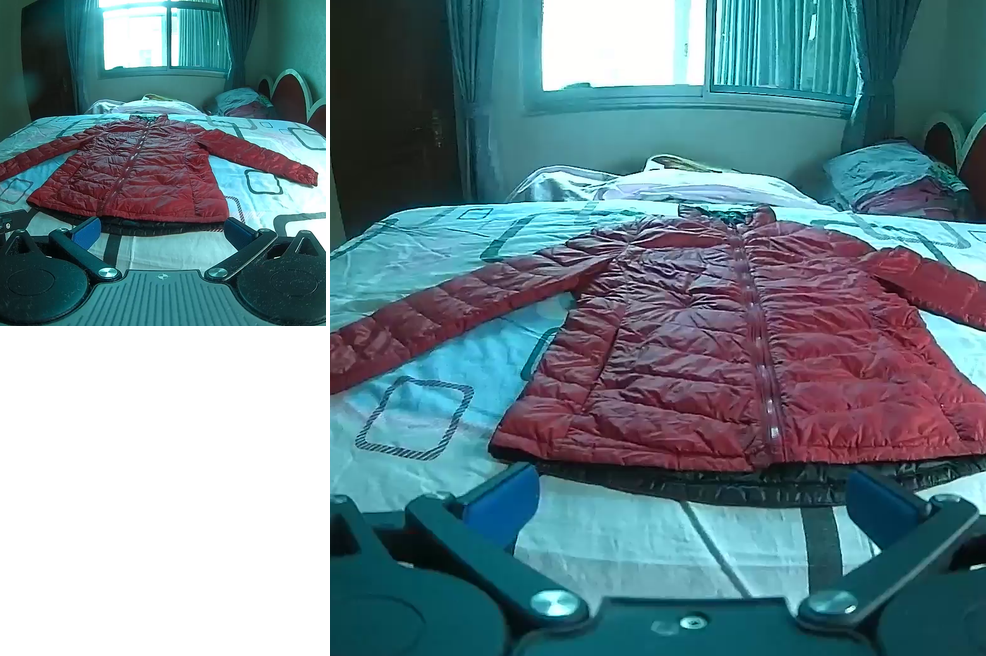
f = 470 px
the bed near (389, 421) z distance from camera ... 389 mm
the bed near (389, 421) → point (668, 466) length ... 270 mm
farther-by point (858, 429) vs point (737, 580) ... 83 mm
viewer distance to point (528, 39) ... 1801 mm
distance from camera to point (954, 135) ... 1663 mm
point (668, 466) depth ... 335 mm
closest between point (759, 197) and point (878, 136) ... Point (759, 197)
point-to-point distance point (759, 197)–point (954, 135) ... 1342 mm
